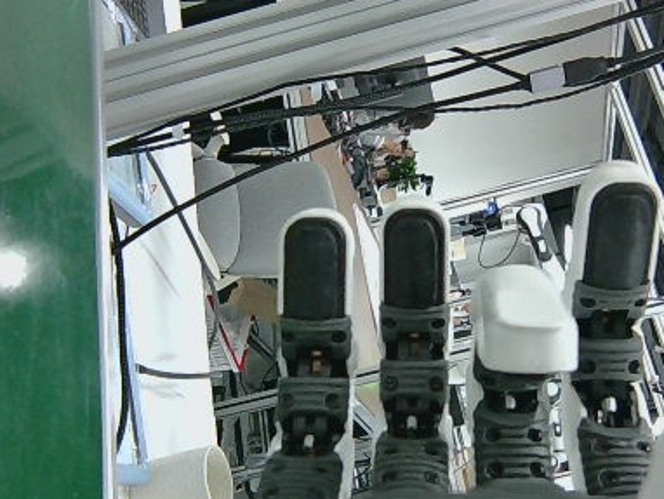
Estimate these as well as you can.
### In this image, which is closer: the spot at pixel x=56, y=454 or the spot at pixel x=338, y=447?
A. the spot at pixel x=56, y=454 B. the spot at pixel x=338, y=447
B

### What's the depth to the spot at pixel x=310, y=402?
A. 9.7 cm B. 4.5 cm C. 20.7 cm D. 44.3 cm
C

### nearer the camera? the spot at pixel x=511, y=331 or the spot at pixel x=106, y=390
A. the spot at pixel x=511, y=331 B. the spot at pixel x=106, y=390
A

